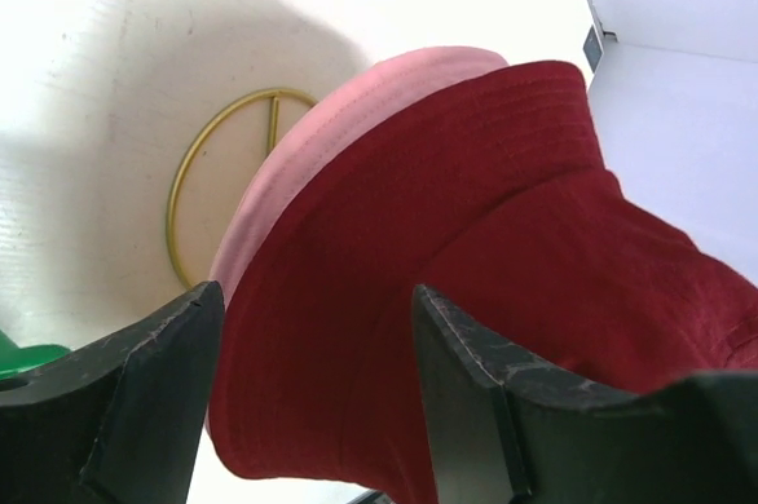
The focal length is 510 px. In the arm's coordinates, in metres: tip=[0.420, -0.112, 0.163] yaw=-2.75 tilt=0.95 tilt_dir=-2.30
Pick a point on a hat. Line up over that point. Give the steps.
Hat: pixel (477, 194)
Spot straight below the gripper: (219, 247)
Offset right in the image ≈ 0.075 m
Offset up in the image ≈ 0.010 m
Image right, in the arm's axes = (cos(yaw), sin(yaw)) = (cos(-2.75), sin(-2.75)) = (-0.924, -0.382)
Image up, in the arm's axes = (-sin(yaw), cos(yaw)) = (0.382, -0.924)
Move = offset right × image right + offset up × image up = 0.075 × (-0.924, -0.382) + 0.010 × (0.382, -0.924) = (-0.065, -0.038) m
Target = tip + move = (0.420, -0.112) + (-0.065, -0.038) = (0.355, -0.150) m
Length of the move = √((-0.065)² + (-0.038)²) = 0.075 m
Lined up before the move (within 0.02 m)? 0.075 ≥ 0.02, so no
